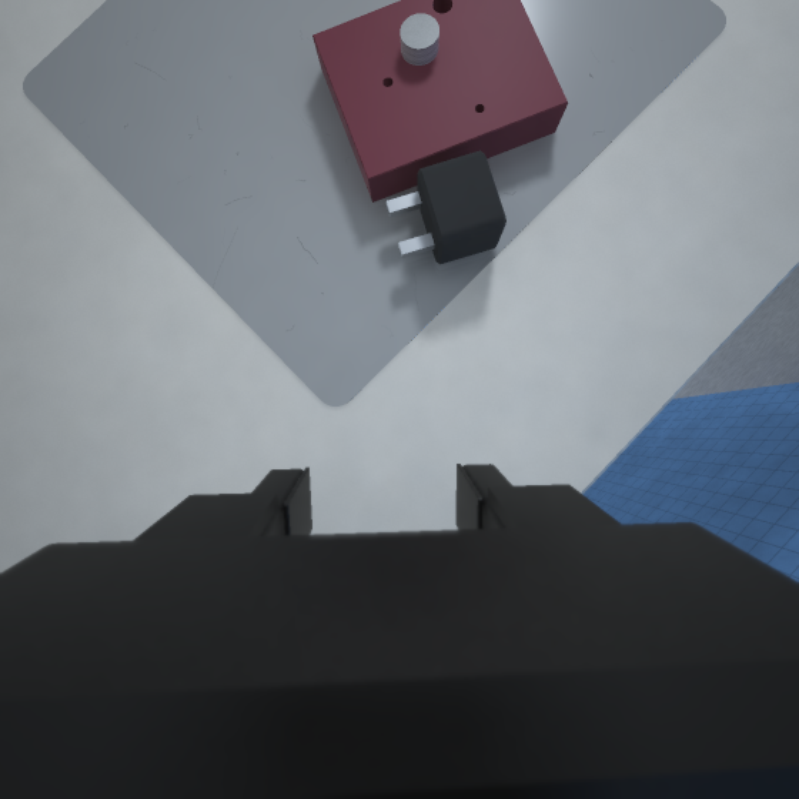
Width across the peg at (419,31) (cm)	1.9 centimetres
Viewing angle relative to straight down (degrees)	6 degrees
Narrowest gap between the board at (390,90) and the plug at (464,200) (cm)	0.8 centimetres
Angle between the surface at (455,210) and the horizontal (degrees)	0 degrees
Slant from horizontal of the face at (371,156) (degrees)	0 degrees
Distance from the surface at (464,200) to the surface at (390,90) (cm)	7.2 centimetres
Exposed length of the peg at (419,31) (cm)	0.8 centimetres
